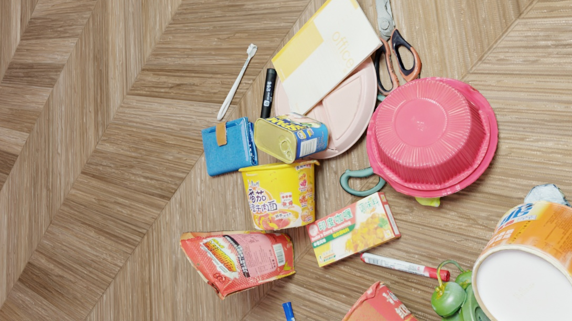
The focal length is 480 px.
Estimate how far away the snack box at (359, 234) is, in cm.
80.9
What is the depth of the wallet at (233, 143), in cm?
100.0
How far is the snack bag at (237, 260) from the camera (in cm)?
83.4
